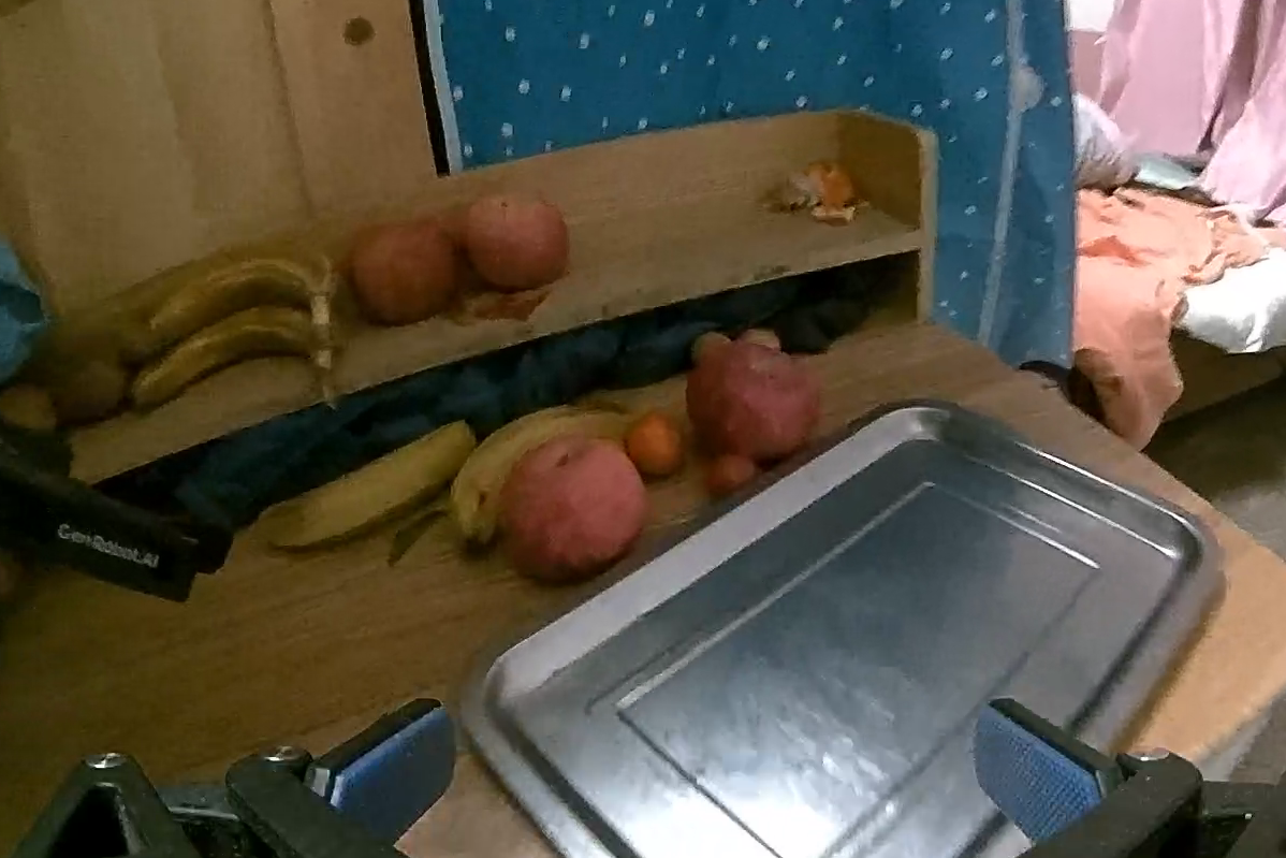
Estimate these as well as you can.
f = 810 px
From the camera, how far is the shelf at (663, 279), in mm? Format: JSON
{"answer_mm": 468}

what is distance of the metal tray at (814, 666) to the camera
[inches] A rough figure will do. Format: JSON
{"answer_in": 12}

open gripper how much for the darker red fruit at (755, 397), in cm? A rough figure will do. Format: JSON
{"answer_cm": 7}

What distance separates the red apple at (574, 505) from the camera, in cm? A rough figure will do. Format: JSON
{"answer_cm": 34}

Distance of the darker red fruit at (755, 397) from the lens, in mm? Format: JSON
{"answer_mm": 388}

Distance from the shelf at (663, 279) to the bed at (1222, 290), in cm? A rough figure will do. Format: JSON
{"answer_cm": 134}

